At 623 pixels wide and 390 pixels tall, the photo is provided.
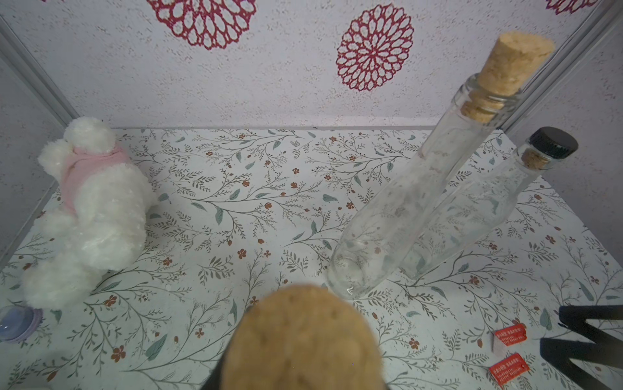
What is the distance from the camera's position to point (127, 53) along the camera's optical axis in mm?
458

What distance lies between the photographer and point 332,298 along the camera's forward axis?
0.236ft

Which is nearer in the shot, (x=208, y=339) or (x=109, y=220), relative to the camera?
(x=109, y=220)

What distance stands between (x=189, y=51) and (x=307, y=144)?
1.040 feet

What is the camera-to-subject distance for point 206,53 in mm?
473

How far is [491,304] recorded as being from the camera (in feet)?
1.197

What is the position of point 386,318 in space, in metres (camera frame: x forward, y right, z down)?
(0.346, 0.144, 0.188)

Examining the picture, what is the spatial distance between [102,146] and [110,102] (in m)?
0.286

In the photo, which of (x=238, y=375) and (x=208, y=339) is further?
(x=208, y=339)

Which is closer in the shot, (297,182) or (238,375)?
(238,375)

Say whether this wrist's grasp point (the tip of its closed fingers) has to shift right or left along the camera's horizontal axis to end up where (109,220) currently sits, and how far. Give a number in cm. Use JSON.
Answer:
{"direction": "left", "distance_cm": 24.6}

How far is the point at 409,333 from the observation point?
336 mm

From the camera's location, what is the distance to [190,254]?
1.268ft

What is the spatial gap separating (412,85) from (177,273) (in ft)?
2.215

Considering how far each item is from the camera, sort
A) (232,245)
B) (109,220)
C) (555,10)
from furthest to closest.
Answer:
(555,10) > (232,245) > (109,220)

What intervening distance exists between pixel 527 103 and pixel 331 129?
21.07 inches

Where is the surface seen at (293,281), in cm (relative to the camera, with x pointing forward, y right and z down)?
(37.1, -0.6, 14.1)

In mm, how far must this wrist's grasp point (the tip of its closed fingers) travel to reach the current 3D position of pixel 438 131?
139

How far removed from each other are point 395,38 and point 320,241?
17.79 inches

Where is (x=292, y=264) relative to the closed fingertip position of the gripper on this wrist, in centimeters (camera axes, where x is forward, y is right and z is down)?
(29.1, -0.7, 6.9)

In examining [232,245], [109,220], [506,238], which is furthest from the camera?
[506,238]

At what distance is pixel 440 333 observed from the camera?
339 mm

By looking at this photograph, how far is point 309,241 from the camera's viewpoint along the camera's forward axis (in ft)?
1.347

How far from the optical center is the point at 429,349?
1.070 ft

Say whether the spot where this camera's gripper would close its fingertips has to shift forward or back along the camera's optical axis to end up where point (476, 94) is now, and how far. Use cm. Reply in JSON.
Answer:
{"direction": "forward", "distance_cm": 2.5}

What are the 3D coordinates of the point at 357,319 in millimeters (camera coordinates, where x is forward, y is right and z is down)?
(67, 19, 37)

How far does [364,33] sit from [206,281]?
56.1 centimetres
